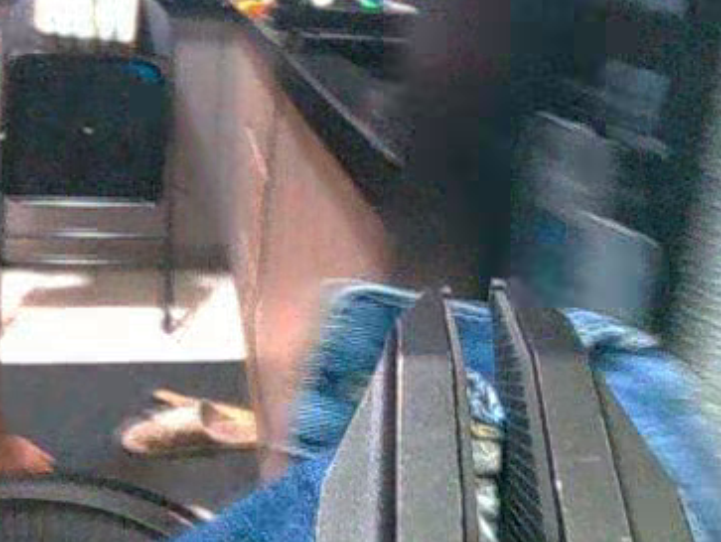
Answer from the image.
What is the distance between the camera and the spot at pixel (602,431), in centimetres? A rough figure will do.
8

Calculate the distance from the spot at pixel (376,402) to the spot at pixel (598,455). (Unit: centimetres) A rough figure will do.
2

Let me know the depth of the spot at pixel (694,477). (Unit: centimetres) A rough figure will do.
12

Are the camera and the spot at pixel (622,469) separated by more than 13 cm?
nope

